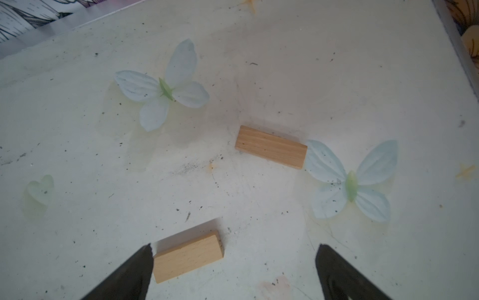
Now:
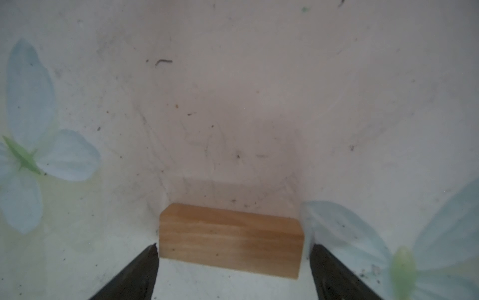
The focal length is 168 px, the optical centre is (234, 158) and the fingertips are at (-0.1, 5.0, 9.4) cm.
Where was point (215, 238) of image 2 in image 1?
[265, 141]
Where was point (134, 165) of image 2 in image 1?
[226, 105]
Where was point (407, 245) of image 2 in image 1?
[354, 170]
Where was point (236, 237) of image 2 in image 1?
[275, 142]
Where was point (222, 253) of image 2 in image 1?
[267, 149]
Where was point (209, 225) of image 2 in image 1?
[264, 134]
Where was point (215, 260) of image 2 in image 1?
[263, 152]
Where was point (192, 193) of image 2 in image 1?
[253, 125]
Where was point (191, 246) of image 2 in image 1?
[253, 143]
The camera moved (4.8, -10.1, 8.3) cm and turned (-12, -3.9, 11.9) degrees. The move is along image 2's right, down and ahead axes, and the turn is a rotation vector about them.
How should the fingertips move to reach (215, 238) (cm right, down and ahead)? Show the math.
Same point in image 1: (265, 141)
Lens distortion: small
With the camera's turn undone = (265, 141) rotated by (12, 3.9, -11.9) degrees = (271, 96)
Parallax in y = 96 - 238 = -142 px
Pixels from centre = 96 - 158 = -62 px
Depth = (focal length · move down - pixels from centre · move ahead) / parallax = (168 · (-10.1) - (-62) · 8.3) / (-142) = (-1696.8 - (-514.6)) / (-142) = -1182.2 / (-142) = 8.3 cm
Right of the camera ≈ -1.0 cm
Down from the camera ≈ 3.7 cm
From the fingertips = (right, down, depth) - fingertips = (-1.0, 3.7, 8.3) - (-0.1, 5.0, 9.4) = (-0.9, -1.3, -1.1) cm
Between the fingers? maybe
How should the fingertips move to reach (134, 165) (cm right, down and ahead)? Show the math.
Same point in image 1: (226, 105)
Lens distortion: small, but non-square pixels can throw off triangulation
Estimated depth ≈ 10.2 cm
Right of the camera = (x - centre x) · depth / focal length = (134 - 234) · 10.2 / 168 = -6.1 cm
Down from the camera = (y - centre y) · depth / focal length = (165 - 158) · 10.2 / 168 = 0.4 cm
From the fingertips = (right, down, depth) - fingertips = (-6.1, 0.4, 10.2) - (-0.1, 5.0, 9.4) = (-6.0, -4.6, 0.8) cm
Between the fingers? no
